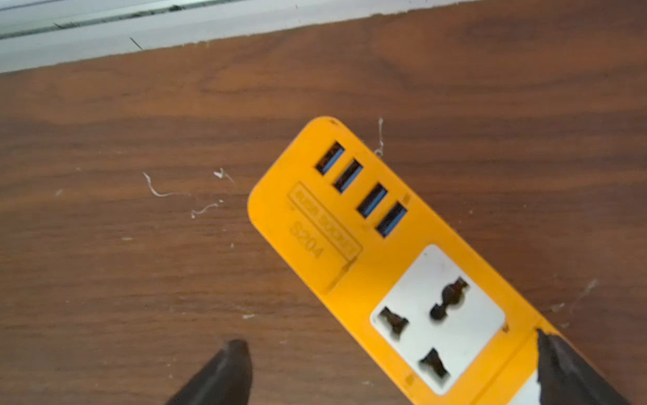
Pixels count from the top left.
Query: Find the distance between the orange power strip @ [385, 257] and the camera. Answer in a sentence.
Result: The image puts the orange power strip @ [385, 257] at a depth of 119 mm.
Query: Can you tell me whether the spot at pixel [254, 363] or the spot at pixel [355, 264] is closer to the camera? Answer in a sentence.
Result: Comparing how far the spot at pixel [254, 363] and the spot at pixel [355, 264] are from the camera, the nearer is the spot at pixel [355, 264].
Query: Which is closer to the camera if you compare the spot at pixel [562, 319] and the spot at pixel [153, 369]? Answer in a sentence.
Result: Of the spot at pixel [562, 319] and the spot at pixel [153, 369], the shallower in depth is the spot at pixel [562, 319].
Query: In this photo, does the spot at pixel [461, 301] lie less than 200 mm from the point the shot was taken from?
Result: Yep.
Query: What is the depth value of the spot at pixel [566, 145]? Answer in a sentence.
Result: Measured from the camera, the spot at pixel [566, 145] is 131 mm away.
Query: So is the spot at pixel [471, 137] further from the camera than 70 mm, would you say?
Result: Yep.
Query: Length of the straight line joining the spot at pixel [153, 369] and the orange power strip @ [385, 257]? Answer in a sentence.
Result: Measured point to point, the spot at pixel [153, 369] and the orange power strip @ [385, 257] are 130 mm apart.
